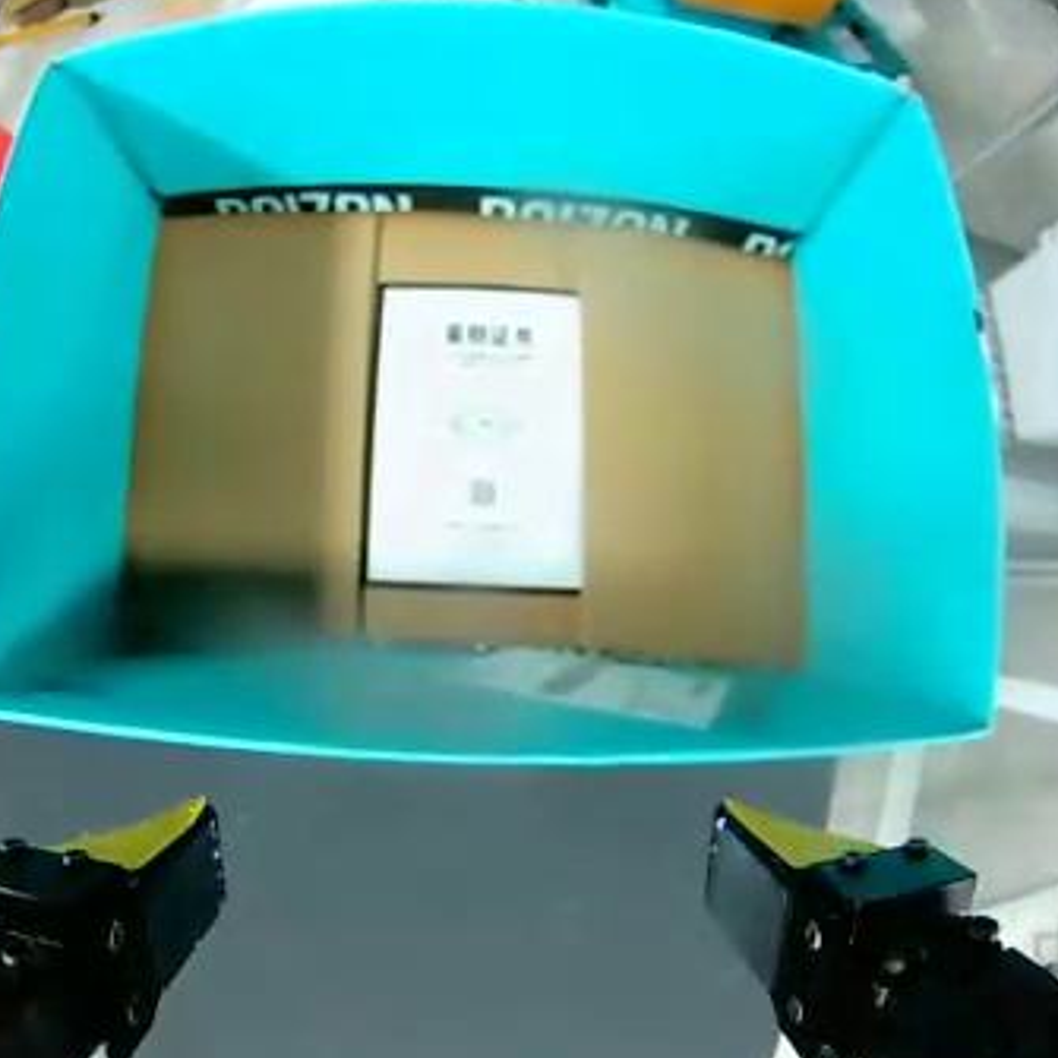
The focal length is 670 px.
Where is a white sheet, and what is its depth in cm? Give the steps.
Pixel: (475, 437)
Edges: (369, 434), (581, 441)
Apparent size = √((581 − 369)² + (441 − 434)²) = 212 px
Real size ≈ 11.2 cm
Distance from the camera = focal length × real size ÷ apparent size = 670 × 11.2 ÷ 212 = 35.4 cm
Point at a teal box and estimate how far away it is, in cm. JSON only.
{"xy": [30, 402], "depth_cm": 23.6}
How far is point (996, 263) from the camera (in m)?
0.361
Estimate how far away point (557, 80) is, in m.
0.233
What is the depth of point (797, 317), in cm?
34.3
